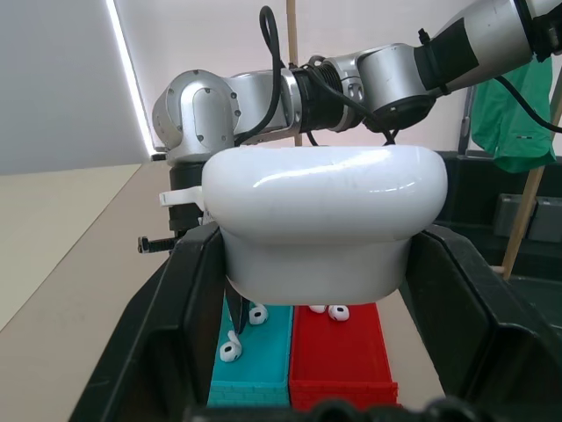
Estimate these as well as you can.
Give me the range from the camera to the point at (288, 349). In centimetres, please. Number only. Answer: 24.5
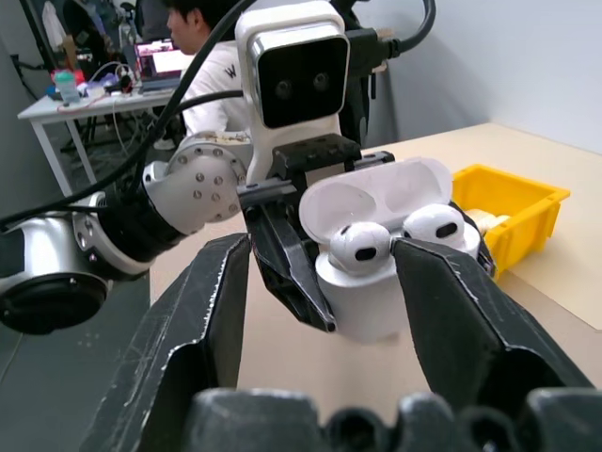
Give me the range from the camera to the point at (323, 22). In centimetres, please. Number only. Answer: 15.5
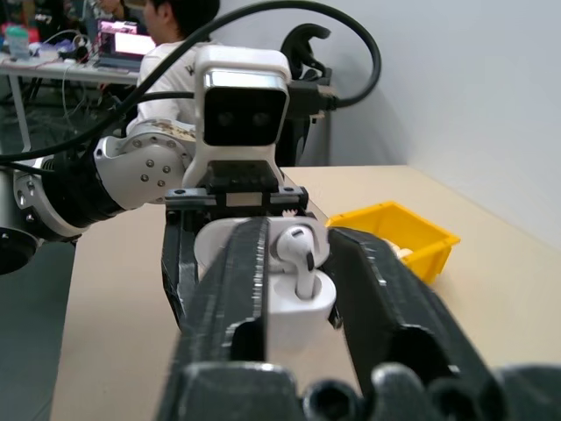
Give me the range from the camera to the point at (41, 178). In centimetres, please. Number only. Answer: 24.4
